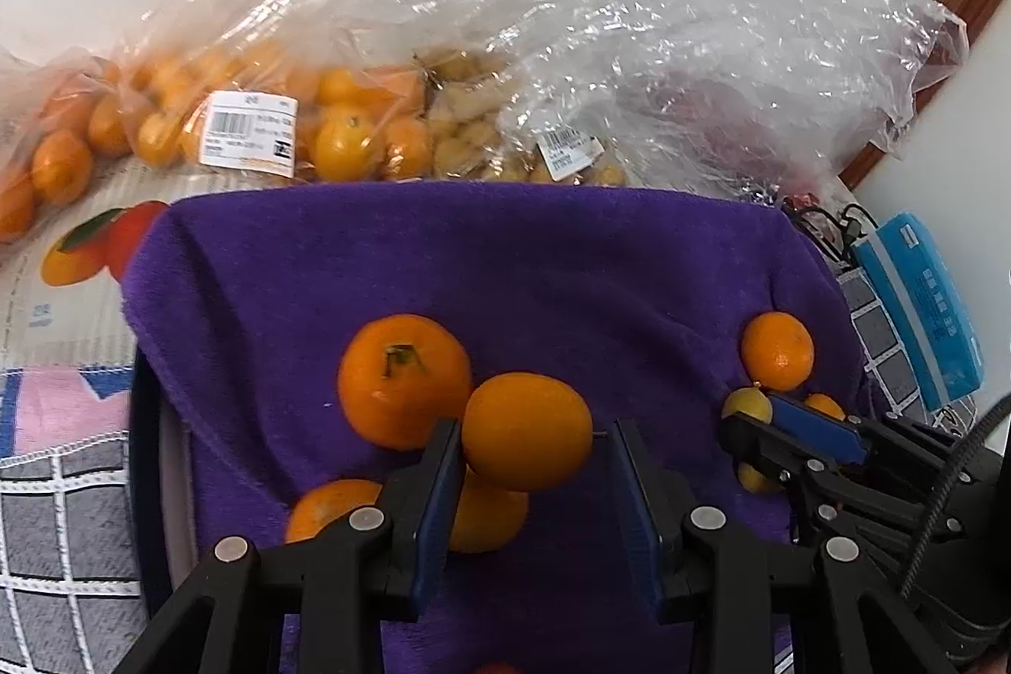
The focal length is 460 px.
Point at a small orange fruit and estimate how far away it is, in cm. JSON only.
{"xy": [528, 427], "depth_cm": 10.3}
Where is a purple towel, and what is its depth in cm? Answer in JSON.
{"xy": [628, 295], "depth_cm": 21.3}
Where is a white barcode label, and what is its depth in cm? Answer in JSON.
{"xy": [248, 129], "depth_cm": 16.9}
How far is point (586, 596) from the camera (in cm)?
14.0
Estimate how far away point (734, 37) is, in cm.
18.4
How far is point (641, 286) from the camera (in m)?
0.218
